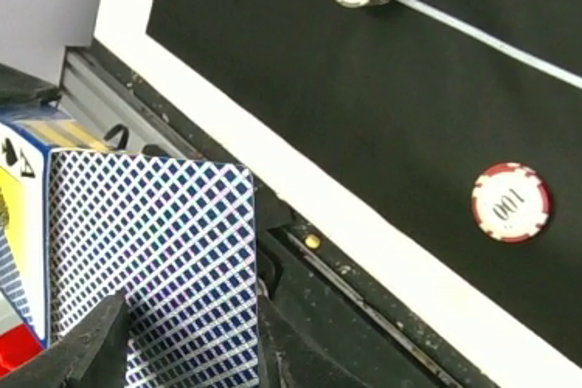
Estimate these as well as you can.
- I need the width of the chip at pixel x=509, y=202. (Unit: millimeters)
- 39 millimeters
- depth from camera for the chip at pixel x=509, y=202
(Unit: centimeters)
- 32.2 centimeters
